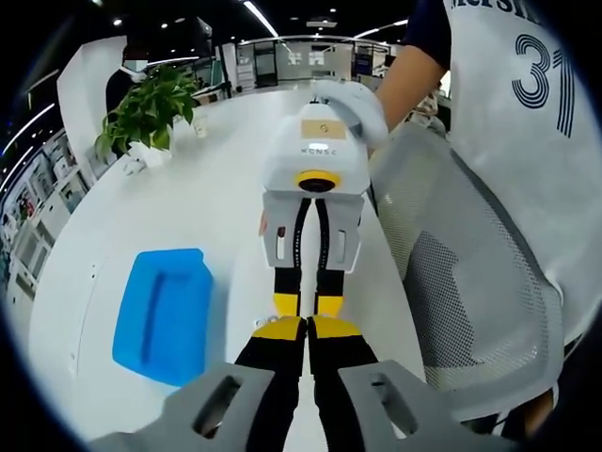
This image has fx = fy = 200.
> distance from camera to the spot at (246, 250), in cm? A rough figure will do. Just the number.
29
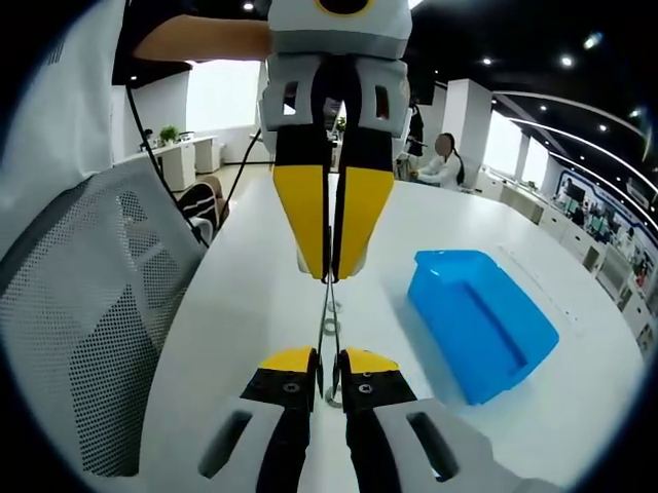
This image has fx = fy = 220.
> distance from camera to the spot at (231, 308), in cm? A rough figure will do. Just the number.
20
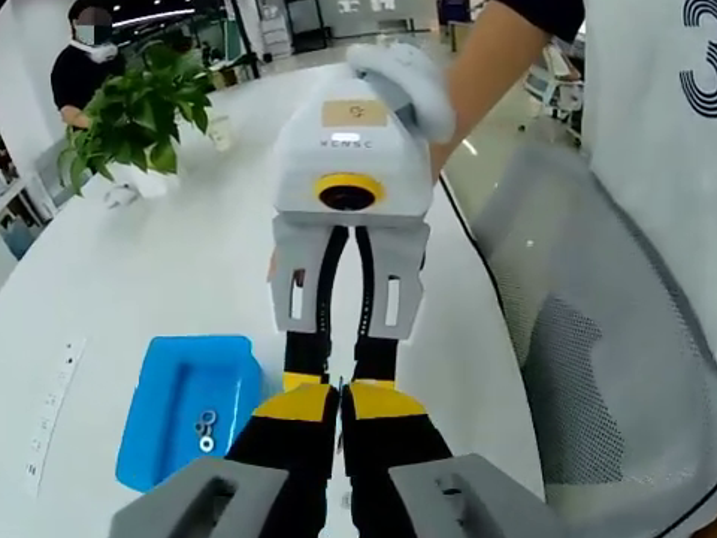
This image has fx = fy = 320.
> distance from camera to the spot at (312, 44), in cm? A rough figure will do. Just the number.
533
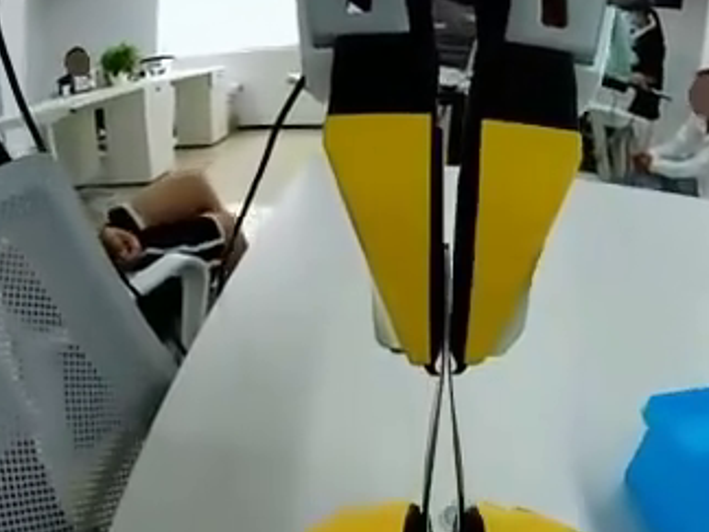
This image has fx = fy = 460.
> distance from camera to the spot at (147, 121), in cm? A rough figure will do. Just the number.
304
